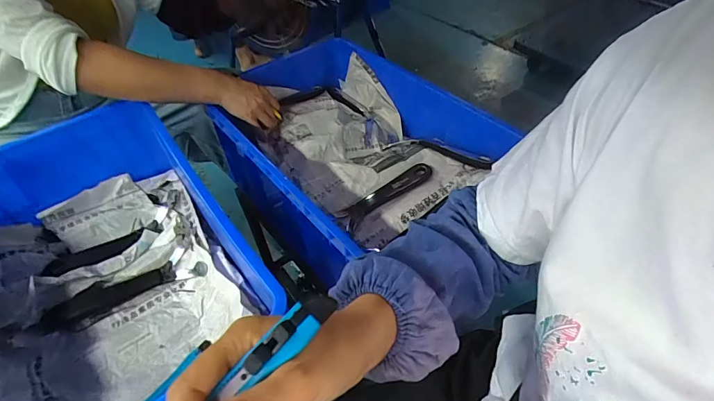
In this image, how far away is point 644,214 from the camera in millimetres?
214

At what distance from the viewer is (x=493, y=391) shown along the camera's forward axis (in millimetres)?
420

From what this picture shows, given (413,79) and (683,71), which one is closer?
(683,71)

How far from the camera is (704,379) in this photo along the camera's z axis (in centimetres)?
18.1

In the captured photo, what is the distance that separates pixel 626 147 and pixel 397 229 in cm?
38.8

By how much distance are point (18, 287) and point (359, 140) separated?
1.896 ft

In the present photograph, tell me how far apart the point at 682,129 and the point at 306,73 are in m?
0.768

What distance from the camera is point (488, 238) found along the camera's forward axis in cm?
35.2

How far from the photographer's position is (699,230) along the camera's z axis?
7.48 inches

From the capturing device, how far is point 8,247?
0.636m

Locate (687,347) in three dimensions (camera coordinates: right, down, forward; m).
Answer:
(0.161, 0.071, 0.189)

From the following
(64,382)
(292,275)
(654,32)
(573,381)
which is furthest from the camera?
(292,275)

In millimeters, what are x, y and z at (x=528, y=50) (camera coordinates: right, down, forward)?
(805, -701, 1823)

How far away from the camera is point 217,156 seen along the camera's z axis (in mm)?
993

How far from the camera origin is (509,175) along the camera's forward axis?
0.335m

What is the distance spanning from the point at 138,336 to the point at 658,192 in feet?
1.988

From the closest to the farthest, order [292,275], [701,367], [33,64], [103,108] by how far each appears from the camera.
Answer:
[701,367] → [33,64] → [103,108] → [292,275]

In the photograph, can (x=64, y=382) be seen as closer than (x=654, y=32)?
No

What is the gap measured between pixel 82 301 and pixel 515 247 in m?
0.600

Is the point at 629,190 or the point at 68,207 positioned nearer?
the point at 629,190

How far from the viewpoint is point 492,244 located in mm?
352

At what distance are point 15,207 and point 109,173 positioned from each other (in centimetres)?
14.5

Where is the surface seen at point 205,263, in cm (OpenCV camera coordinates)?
(-22.6, 9.4, 58.2)
